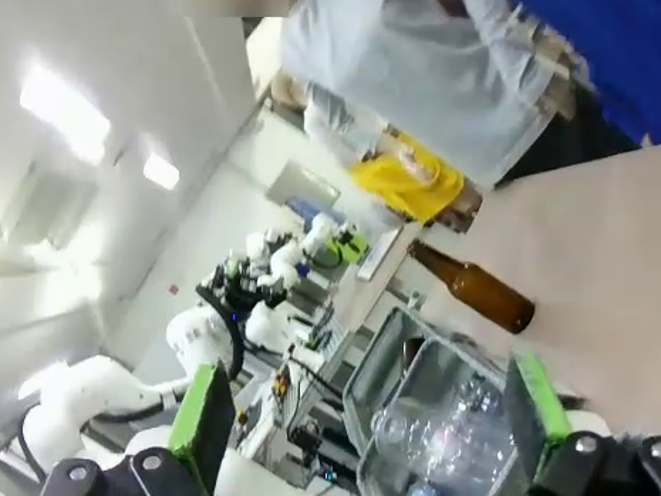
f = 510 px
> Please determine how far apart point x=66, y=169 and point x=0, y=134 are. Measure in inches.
28.9in
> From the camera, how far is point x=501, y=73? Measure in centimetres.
89.8cm
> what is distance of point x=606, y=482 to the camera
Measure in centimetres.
8.4cm
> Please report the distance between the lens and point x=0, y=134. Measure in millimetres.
2235mm
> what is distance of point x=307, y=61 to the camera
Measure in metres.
1.042m
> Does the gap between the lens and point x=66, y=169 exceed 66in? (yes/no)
Yes
